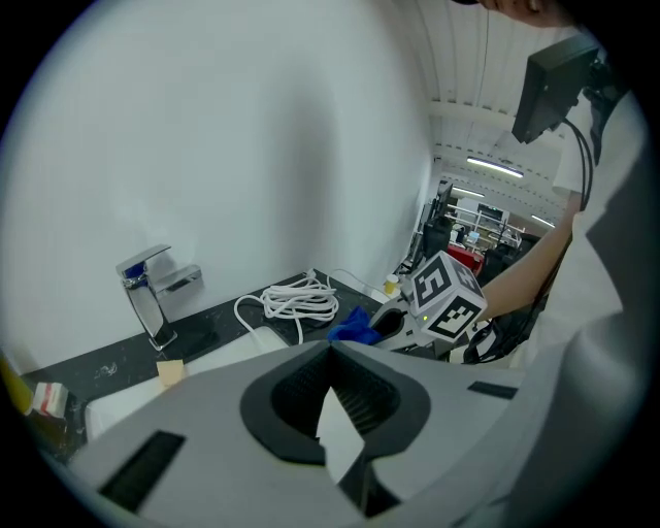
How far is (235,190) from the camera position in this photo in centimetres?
40.0

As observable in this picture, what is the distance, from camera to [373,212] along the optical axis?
1.30 metres

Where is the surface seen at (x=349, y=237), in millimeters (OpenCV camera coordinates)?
(119, -185, 1076)

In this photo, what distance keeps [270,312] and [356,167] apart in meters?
0.91

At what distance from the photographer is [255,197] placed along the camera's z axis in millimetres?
460

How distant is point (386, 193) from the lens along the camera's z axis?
139.6 cm

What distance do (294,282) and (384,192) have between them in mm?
1198

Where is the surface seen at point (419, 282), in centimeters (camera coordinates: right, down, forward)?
(11.7, 2.4, 19.3)

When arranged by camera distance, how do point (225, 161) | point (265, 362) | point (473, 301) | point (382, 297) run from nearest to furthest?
point (265, 362)
point (473, 301)
point (225, 161)
point (382, 297)

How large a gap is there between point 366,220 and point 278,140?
915 millimetres

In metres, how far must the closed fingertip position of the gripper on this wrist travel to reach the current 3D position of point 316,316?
0.39

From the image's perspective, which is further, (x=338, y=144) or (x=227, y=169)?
(x=338, y=144)

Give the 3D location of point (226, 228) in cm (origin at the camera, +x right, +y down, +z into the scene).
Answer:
(-32.6, -11.0, 42.1)

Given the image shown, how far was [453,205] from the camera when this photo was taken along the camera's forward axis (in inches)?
206.77

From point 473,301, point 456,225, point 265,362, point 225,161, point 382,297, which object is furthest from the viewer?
point 456,225

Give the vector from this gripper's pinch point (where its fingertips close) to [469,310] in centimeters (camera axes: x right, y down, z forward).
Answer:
(14.7, 0.0, 2.8)

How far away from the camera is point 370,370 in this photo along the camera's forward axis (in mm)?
67

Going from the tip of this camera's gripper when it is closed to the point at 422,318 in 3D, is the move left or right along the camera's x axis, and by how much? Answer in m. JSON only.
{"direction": "right", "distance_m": 0.097}

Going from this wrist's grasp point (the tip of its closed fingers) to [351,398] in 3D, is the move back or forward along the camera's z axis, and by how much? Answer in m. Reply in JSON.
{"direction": "back", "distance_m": 0.031}

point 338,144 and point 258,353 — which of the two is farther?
point 338,144

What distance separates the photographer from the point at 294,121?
43.9 centimetres

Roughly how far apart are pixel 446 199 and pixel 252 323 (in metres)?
3.43

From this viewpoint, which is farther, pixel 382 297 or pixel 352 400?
pixel 382 297

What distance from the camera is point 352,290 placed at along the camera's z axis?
697mm

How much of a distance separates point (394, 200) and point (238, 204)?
1.71m

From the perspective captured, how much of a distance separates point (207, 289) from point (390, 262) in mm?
2810

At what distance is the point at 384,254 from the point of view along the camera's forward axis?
2116 millimetres
